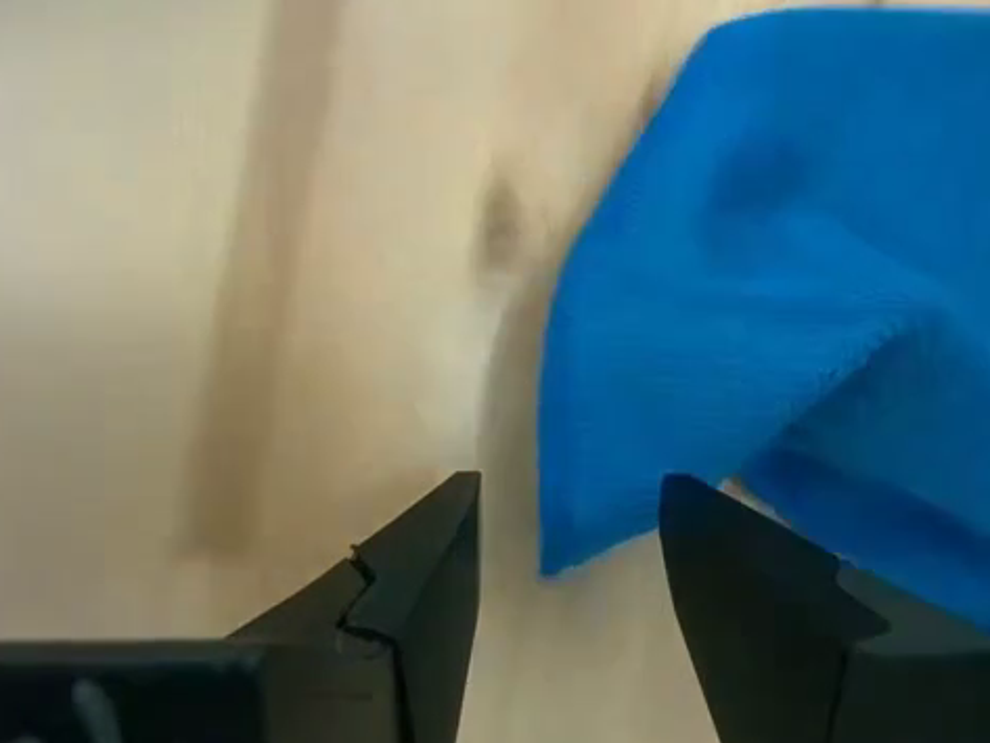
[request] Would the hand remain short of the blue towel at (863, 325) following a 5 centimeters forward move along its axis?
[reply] no
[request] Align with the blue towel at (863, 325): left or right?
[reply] right
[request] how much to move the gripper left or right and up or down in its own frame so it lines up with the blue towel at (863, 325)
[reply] right 5.2 centimeters / up 2.4 centimeters
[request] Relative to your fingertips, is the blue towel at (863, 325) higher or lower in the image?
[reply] higher
